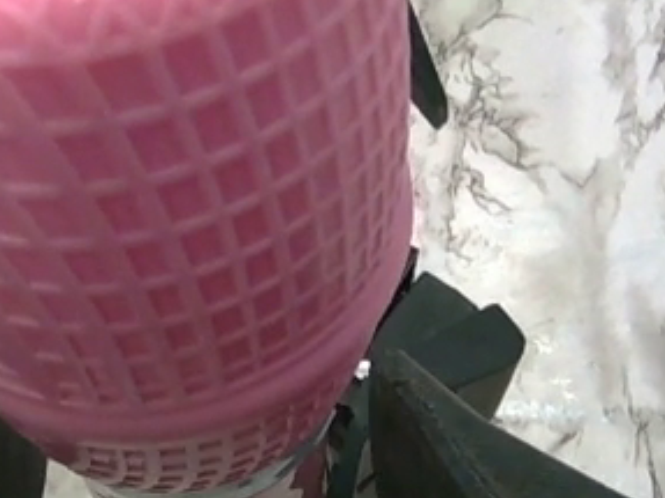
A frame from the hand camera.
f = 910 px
- What is the distance between the spot at 557,15 and the spot at 385,385, measured point to point?
A. 17.1 centimetres
B. 26.0 centimetres
C. 39.6 centimetres
- C
- What is the distance between the spot at 269,302 and the spot at 309,232, measured point to point in centimetres?
- 0.7 centimetres
- What is the distance between the spot at 485,381 and the spot at 585,422, measured point to point?
A. 15.5 centimetres
B. 23.0 centimetres
- B
- Estimate how far from the lens the spot at 269,302 is.
A. 7.9 centimetres
B. 22.6 centimetres
C. 13.3 centimetres
D. 38.4 centimetres
- A
- please estimate depth for the spot at 585,422
A. 62.8 centimetres
B. 38.6 centimetres
- B
- Can you tell how far the spot at 485,381 is from the camera?
A. 30.9 centimetres
B. 97.6 centimetres
C. 17.4 centimetres
D. 54.9 centimetres
- C
